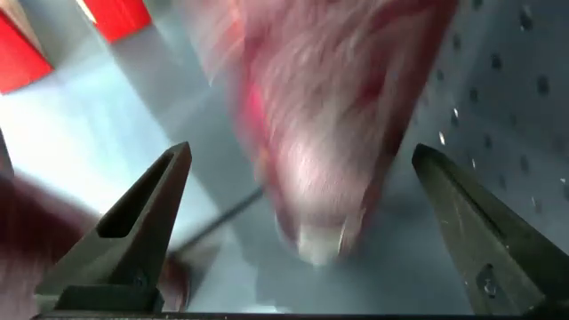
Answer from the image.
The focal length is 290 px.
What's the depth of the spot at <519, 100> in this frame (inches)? Estimated at 5.7 inches.
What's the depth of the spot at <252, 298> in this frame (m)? About 0.195 meters.
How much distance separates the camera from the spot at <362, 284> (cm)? Maybe 17.7 centimeters.
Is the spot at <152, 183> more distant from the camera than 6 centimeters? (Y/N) Y
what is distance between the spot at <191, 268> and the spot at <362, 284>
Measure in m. About 0.120 meters apart.
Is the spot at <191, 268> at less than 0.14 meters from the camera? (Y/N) N
